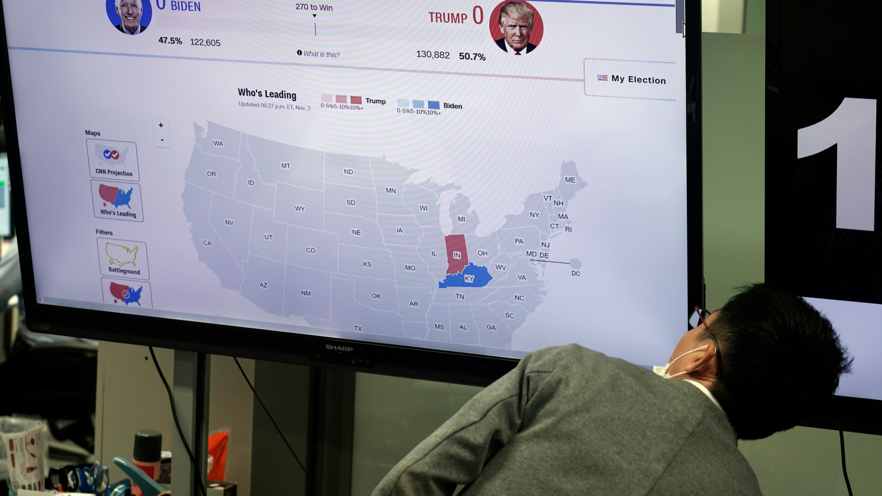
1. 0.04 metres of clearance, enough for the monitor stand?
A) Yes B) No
B
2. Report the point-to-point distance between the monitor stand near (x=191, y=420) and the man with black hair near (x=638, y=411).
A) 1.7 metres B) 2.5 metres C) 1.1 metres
C
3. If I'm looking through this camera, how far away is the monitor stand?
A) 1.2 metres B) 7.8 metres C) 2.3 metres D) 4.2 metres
C
